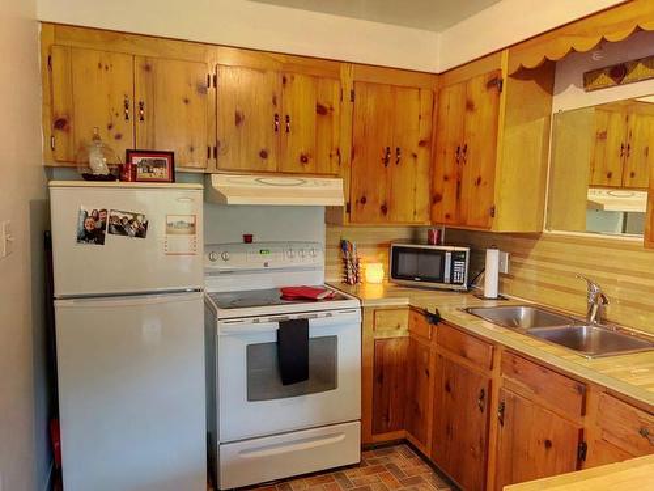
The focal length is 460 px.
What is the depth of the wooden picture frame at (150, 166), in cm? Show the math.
Opposite edges: (125, 163), (174, 165)
Physical size ≈ 25.7 cm
Size in pixels = √((174 - 125)² + (165 - 163)²) = 49 px
Distance = focal length · physical size / size in pixels = 460 · 25.7 / 49 = 241.3 cm
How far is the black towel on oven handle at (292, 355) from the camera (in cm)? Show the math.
Opposite edges: (292, 319), (292, 384)
Physical size ≈ 33.5 cm
Size in pixels = 384 - 319 = 65 px
Distance = focal length · physical size / size in pixels = 460 · 33.5 / 65 = 237.1 cm
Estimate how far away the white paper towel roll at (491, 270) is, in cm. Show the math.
Opposite edges: (492, 248), (490, 299)
Physical size ≈ 29.8 cm
Size in pixels = √((492 - 490)² + (299 - 248)²) = 51 px
Distance = focal length · physical size / size in pixels = 460 · 29.8 / 51 = 268.8 cm
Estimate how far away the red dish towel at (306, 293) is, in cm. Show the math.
Opposite edges: (280, 293), (333, 293)
Physical size ≈ 30.8 cm
Size in pixels = 333 - 280 = 53 px
Distance = focal length · physical size / size in pixels = 460 · 30.8 / 53 = 267.3 cm
